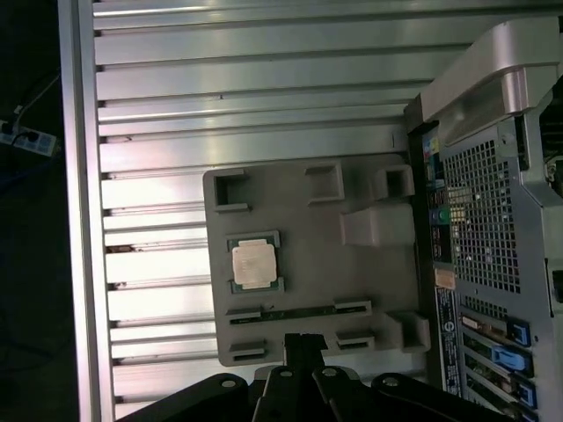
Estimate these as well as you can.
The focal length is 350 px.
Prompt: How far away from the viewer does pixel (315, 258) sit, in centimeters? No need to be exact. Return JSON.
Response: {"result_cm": 37}

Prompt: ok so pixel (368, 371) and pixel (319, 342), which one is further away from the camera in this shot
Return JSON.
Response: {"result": "pixel (368, 371)"}

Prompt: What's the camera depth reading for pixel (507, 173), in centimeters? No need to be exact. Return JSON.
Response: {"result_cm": 24}

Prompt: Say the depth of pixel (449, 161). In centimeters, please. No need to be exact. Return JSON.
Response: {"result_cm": 32}

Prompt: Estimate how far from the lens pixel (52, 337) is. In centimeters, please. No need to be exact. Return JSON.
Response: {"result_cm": 116}

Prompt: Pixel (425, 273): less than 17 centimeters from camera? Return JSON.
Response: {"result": false}

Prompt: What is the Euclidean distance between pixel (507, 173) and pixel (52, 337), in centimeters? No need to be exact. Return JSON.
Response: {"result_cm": 138}

